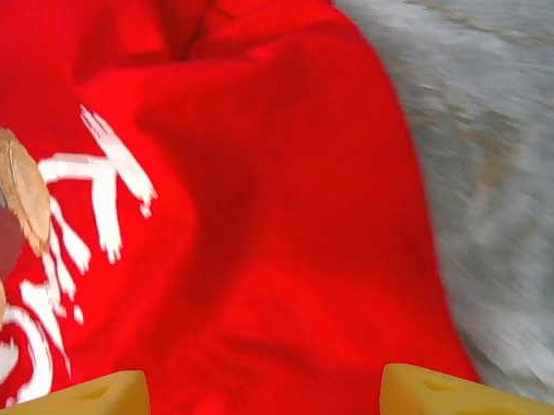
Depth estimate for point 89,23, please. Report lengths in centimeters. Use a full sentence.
The distance from the camera to point 89,23 is 19 cm.
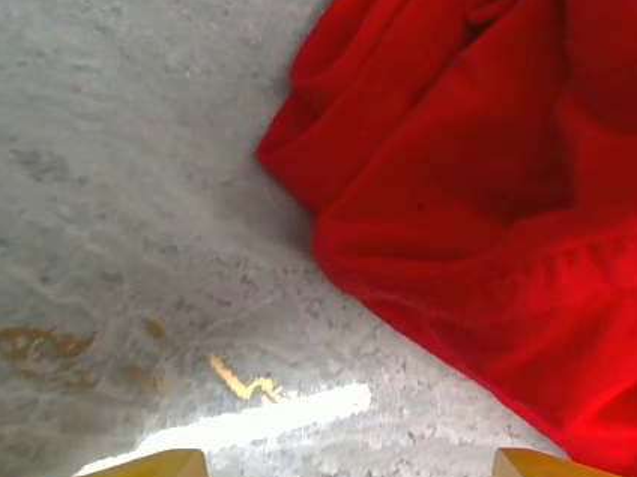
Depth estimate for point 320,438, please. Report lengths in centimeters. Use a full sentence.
The distance from the camera to point 320,438 is 13 cm.
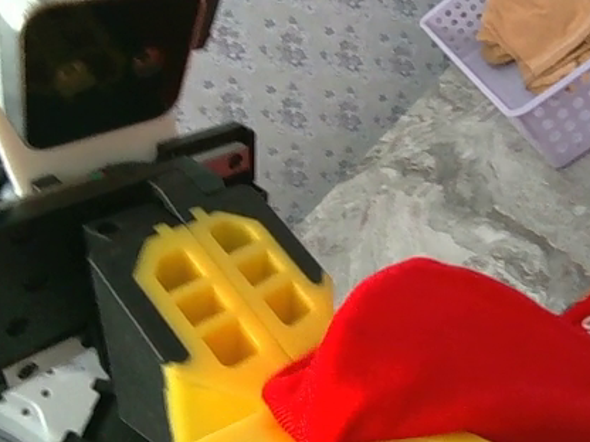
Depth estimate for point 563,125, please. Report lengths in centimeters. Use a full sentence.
The distance from the camera to point 563,125 is 45 cm.
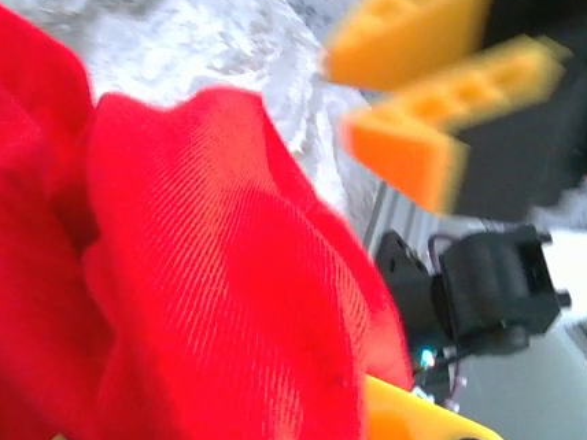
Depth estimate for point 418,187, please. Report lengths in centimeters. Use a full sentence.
The distance from the camera to point 418,187 is 16 cm.
